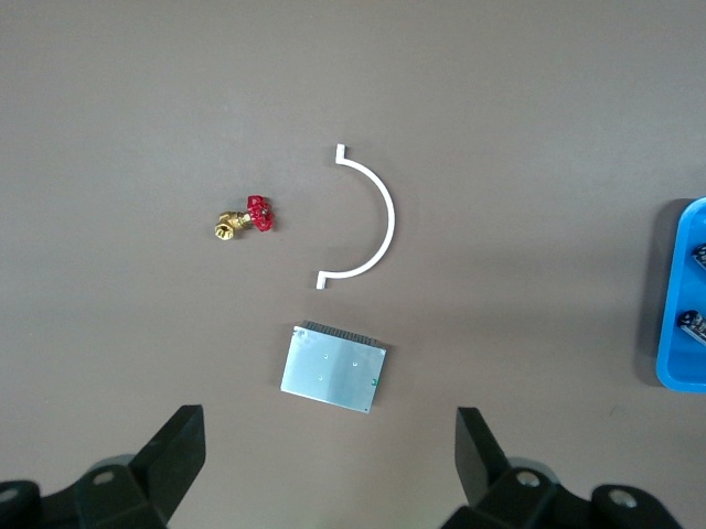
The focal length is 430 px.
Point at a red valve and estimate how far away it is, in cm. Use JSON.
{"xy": [258, 206], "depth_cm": 56.2}
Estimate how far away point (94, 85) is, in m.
0.590
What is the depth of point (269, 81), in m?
0.576
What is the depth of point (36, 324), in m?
0.650
